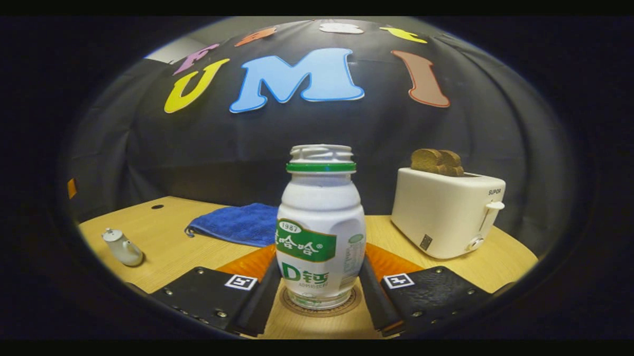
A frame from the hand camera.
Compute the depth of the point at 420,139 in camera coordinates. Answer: Somewhere near 12.8 inches.
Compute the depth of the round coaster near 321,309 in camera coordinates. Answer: Somewhere near 3.7 inches.
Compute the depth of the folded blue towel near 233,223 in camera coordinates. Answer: Somewhere near 10.8 inches.
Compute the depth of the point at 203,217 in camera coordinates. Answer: Somewhere near 10.5 inches.
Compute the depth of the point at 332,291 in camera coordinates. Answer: Somewhere near 3.5 inches.
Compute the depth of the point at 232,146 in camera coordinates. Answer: Somewhere near 15.2 inches.
